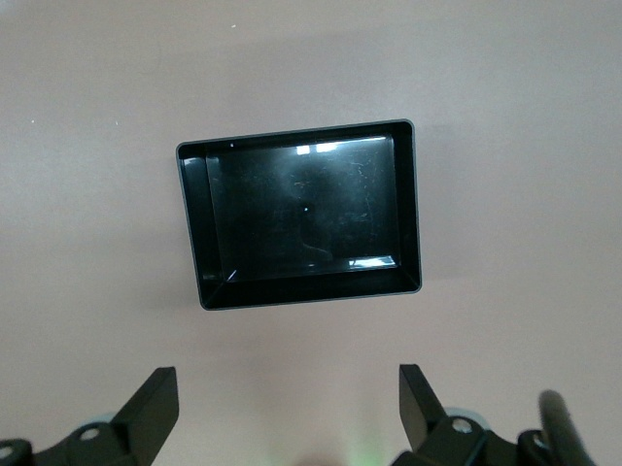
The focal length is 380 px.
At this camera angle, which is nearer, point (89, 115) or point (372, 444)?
point (89, 115)

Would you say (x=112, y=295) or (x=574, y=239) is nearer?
(x=574, y=239)

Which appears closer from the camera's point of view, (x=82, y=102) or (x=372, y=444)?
(x=82, y=102)

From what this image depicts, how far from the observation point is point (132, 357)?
67.7 cm

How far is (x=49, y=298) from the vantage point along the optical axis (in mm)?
659

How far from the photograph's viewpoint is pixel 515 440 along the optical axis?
679 mm

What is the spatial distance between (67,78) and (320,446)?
2.513 feet

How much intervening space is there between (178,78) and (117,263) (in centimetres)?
32.6

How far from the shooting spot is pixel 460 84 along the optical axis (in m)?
0.57

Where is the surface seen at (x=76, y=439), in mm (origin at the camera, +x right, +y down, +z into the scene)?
(-64, 56, 101)

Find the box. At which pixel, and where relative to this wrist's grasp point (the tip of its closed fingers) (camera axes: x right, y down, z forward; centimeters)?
(414, 204), offset (15.3, -10.2, 36.7)

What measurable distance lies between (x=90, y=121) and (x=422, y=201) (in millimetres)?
548

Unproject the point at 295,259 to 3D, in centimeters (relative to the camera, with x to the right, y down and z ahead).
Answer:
(-2.8, 4.0, 60.6)

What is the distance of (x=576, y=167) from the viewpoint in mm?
586

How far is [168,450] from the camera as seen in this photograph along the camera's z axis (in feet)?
2.33

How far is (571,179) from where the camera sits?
0.59 meters

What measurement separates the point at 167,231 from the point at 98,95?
0.785 ft

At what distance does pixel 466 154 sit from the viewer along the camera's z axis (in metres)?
0.59
